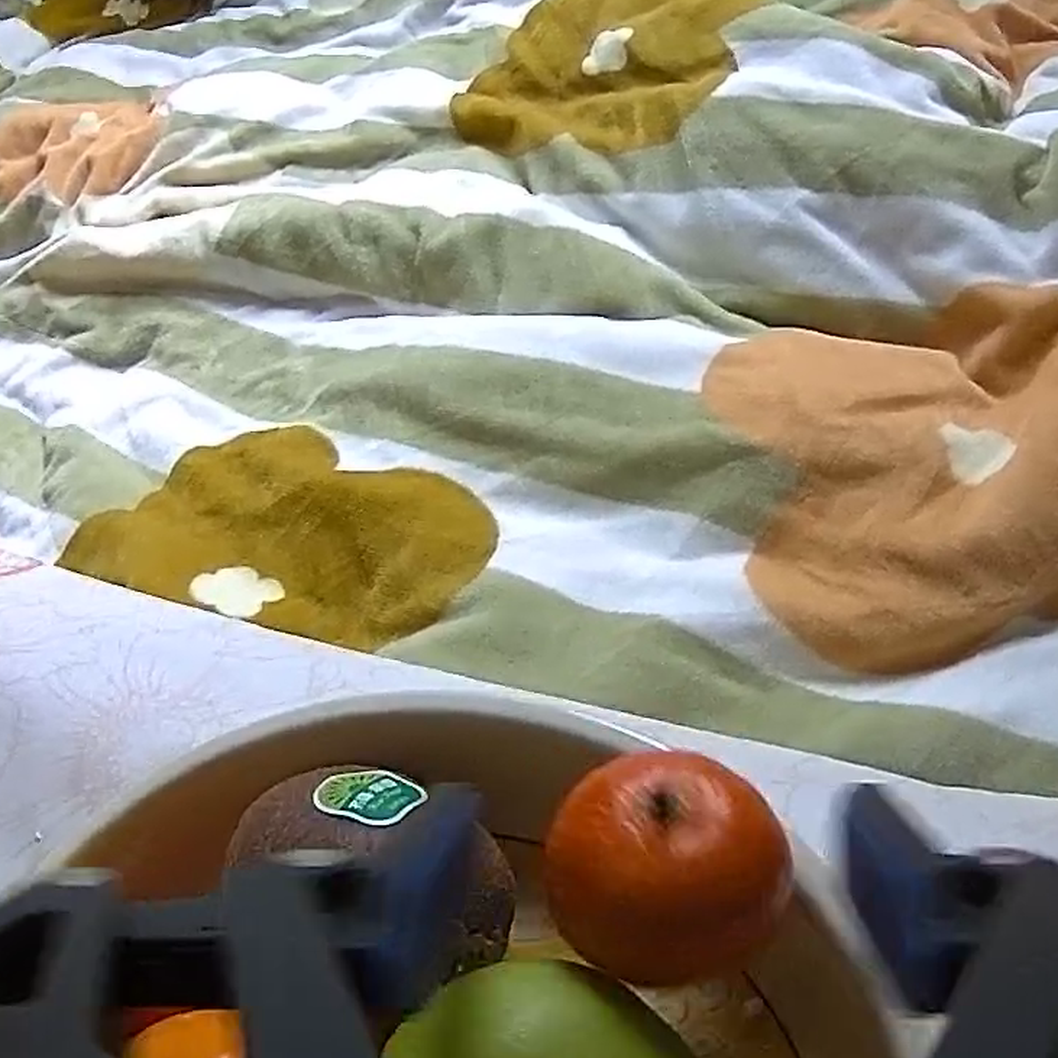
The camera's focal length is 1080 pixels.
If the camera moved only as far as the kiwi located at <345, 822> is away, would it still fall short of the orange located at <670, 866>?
no
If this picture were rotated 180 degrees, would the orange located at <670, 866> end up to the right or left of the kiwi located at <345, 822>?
left
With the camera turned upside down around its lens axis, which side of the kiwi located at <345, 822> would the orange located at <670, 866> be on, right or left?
left
